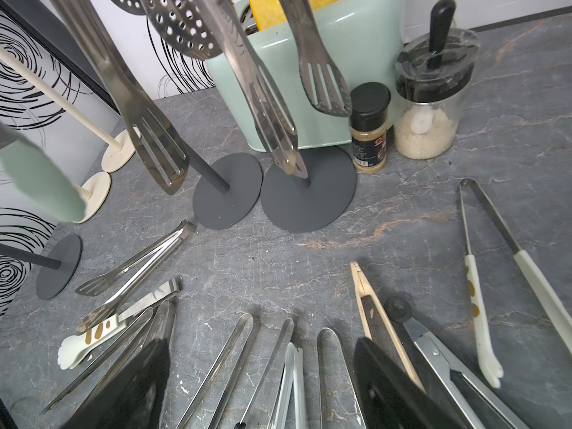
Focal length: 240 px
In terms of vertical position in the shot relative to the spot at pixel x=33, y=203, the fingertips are further down.
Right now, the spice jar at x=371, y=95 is 23.8 cm from the gripper tips.
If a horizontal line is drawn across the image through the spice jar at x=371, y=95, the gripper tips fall below it.
